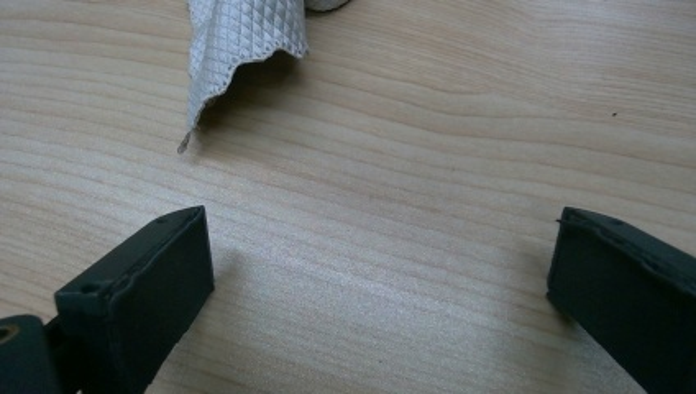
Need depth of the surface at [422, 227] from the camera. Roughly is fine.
0.10 metres.
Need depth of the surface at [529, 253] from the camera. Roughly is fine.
0.10 metres.
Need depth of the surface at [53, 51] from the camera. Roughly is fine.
0.14 metres.
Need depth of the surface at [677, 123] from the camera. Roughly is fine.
0.12 metres.
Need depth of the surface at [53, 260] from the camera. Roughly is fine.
0.10 metres.
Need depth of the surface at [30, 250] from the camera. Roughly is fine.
0.10 metres.
